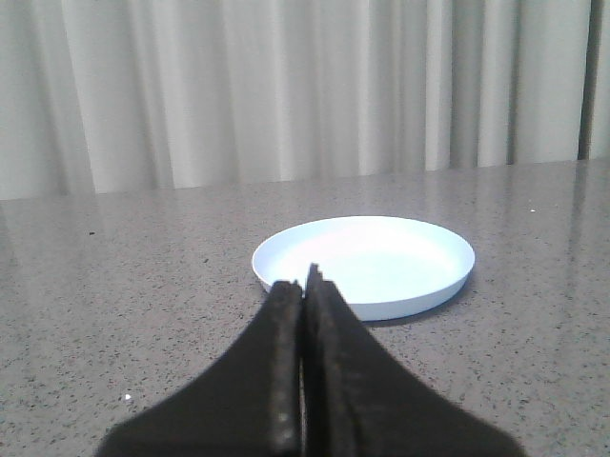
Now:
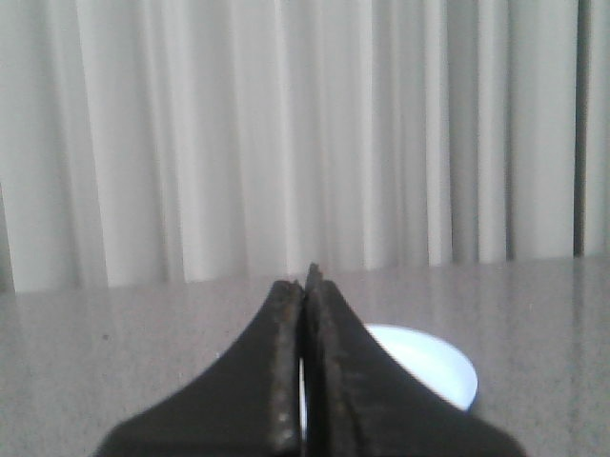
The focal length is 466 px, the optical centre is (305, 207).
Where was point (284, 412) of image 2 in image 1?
on the gripper
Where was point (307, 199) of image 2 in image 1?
[300, 100]
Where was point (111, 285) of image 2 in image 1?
[97, 190]
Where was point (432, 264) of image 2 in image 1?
[428, 169]
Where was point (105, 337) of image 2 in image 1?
[93, 234]
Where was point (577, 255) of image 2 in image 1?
[581, 158]
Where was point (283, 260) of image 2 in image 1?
[276, 168]
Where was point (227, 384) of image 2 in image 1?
on the gripper
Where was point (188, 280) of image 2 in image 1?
[177, 186]
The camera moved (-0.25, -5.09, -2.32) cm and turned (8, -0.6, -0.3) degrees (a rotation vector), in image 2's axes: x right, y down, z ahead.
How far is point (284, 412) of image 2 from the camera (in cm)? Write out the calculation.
Match in image 1: it moves with the camera, so can't triangulate
Depth ≈ 6.3 cm
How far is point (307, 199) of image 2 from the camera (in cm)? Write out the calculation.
Match in image 1: (300, 100)
Lens distortion: small
With the camera's turn undone = (300, 100) rotated by (-8, 0.6, 0.3) degrees = (305, 167)
Shift in y = 167 − 199 = -32 px
Pixels from centre = 167 − 207 = -40 px
Depth = (focal length × move down − pixels from centre × move ahead) ÷ shift = (466 × (-5.09) − (-40) × (-2.32)) ÷ (-32) = (-2371.94 − 92.8) ÷ (-32) = -2464.74 ÷ (-32) = 77.0 cm
